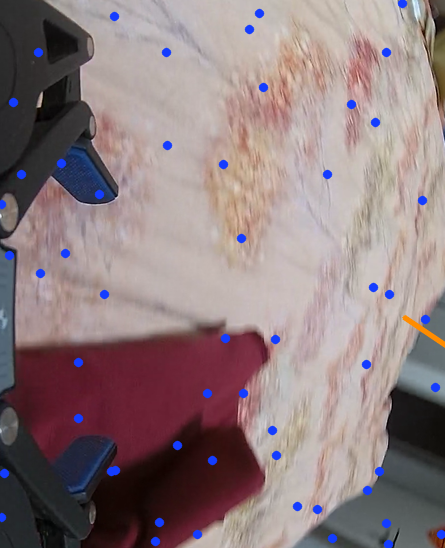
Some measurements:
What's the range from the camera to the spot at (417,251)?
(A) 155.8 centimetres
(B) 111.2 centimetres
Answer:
B
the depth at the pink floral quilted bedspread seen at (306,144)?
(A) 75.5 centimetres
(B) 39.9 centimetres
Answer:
B
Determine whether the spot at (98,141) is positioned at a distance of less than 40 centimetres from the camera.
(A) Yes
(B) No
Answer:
A
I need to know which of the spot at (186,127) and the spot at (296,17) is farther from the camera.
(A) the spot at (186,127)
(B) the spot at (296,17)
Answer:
B
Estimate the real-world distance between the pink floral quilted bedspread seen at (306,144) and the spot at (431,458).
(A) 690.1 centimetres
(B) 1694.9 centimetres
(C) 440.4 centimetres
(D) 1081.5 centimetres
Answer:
C
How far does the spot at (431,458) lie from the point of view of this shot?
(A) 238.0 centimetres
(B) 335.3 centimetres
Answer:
B
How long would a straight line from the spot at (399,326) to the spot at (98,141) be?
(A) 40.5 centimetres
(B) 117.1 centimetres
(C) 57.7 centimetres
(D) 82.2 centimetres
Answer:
B
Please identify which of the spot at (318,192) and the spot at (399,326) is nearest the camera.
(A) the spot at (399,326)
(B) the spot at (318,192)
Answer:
B
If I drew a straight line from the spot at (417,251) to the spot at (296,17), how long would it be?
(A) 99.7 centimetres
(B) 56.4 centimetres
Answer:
A
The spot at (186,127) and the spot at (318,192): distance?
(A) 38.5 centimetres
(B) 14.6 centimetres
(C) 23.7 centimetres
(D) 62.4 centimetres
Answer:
C
